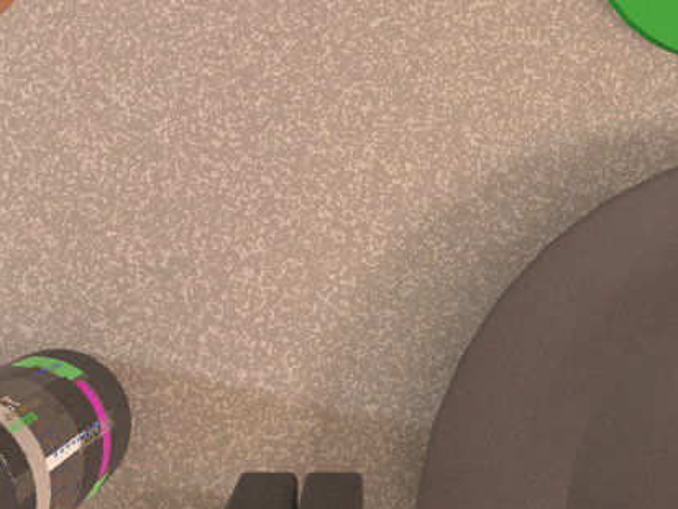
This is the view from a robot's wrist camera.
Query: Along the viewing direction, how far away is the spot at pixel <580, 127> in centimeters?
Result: Depth: 21.8 centimeters.
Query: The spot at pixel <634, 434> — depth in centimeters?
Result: Around 21.7 centimeters.
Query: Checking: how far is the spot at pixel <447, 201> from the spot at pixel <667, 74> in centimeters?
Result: About 9.3 centimeters, straight-line.
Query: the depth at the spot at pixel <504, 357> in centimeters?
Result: Somewhere near 20.2 centimeters.
